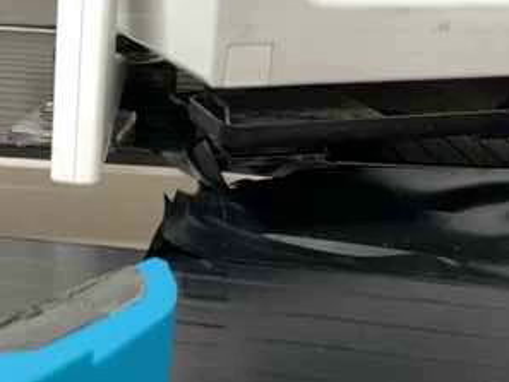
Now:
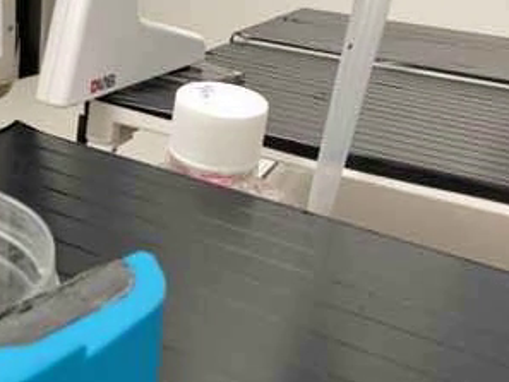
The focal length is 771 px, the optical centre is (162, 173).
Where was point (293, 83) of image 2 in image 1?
out of view
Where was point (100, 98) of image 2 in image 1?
out of view
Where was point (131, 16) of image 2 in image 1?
out of view
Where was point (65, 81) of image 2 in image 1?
out of view
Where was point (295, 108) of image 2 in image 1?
out of view
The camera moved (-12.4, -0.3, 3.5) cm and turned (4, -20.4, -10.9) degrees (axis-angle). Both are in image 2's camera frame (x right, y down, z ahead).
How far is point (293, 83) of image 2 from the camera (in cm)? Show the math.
Match in image 1: out of view, so can't triangulate
Depth ~ 52.2 cm
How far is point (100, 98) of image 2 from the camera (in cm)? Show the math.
Match in image 1: out of view, so can't triangulate
Depth ~ 44.0 cm
